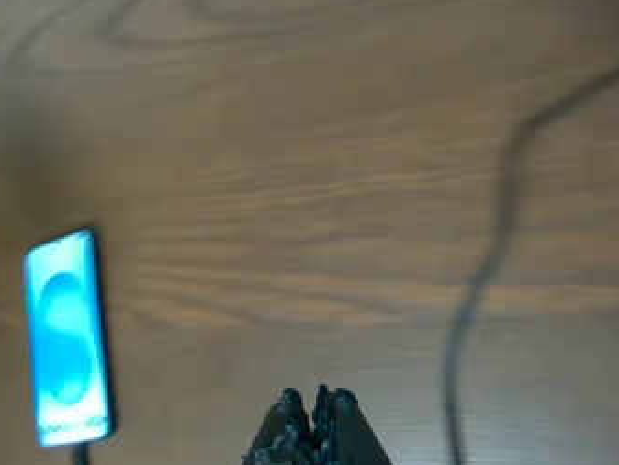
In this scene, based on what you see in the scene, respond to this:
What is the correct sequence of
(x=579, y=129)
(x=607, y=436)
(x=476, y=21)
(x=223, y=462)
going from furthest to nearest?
(x=223, y=462) → (x=476, y=21) → (x=579, y=129) → (x=607, y=436)

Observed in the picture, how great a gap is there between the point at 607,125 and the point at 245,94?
229mm

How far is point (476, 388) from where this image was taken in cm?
32.5

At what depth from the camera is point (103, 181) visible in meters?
0.47

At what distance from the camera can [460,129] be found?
349 mm

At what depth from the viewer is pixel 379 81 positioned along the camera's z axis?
37.5 centimetres

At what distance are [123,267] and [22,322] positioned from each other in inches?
4.51

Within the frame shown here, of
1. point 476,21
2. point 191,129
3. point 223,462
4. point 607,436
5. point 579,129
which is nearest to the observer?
point 607,436

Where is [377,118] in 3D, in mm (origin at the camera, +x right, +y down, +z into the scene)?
(42, -71, 372)

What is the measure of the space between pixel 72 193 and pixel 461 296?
319 millimetres

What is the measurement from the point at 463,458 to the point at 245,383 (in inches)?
5.59

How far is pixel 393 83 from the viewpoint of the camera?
371 mm

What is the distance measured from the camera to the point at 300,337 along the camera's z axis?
0.37 metres

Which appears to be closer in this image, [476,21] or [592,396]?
[592,396]

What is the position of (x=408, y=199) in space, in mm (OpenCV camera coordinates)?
(59, -20, 356)

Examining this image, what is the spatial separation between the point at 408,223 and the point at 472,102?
3.13 inches

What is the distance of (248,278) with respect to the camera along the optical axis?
0.40 metres

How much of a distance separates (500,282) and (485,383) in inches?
2.17

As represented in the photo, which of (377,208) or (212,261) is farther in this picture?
(212,261)

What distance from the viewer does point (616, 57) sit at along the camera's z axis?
12.52 inches

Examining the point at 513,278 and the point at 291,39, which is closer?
the point at 513,278

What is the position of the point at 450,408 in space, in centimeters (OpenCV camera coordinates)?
(7.7, 9.7, 32.9)

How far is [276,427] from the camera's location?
86 mm
